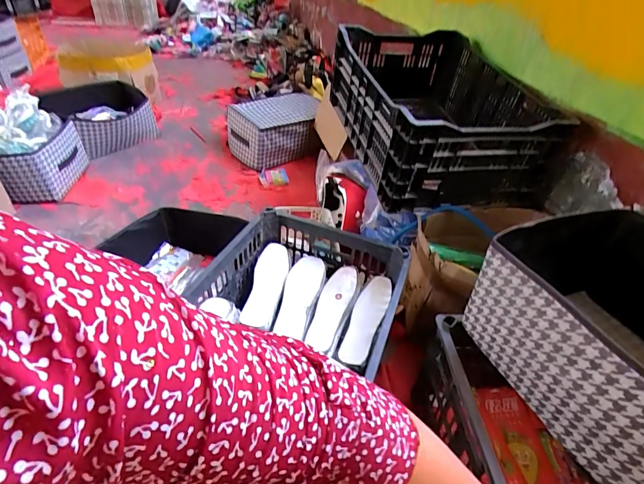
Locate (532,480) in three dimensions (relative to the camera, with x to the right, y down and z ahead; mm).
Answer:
(356, 403, 652)

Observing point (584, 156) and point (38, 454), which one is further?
point (584, 156)

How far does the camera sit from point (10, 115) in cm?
134.6

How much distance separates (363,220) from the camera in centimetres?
108.8

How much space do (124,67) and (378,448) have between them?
2.36 meters

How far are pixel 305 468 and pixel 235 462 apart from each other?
0.05 m

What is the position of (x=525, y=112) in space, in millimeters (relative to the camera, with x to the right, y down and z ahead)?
(517, -330, 978)

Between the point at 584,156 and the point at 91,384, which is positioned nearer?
the point at 91,384

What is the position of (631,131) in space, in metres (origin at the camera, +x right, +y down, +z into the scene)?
(0.622, -0.222, 0.772)

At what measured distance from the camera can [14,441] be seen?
131 mm

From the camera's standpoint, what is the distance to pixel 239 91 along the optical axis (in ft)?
8.06

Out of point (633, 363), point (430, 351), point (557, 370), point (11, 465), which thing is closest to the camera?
point (11, 465)

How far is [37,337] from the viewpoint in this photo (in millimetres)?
136

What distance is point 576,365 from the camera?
0.45 m

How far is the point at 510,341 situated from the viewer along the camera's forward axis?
536mm

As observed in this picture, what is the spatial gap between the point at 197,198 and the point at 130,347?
140.0cm

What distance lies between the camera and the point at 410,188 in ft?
2.79

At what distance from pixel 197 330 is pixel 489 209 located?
90.3 centimetres

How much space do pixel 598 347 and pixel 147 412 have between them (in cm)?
45.6

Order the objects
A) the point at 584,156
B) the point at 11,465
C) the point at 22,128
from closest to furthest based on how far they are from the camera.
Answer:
the point at 11,465
the point at 584,156
the point at 22,128

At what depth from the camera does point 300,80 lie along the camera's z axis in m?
1.83

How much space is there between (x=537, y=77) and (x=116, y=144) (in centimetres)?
168.7

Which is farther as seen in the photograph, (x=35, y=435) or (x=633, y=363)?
(x=633, y=363)
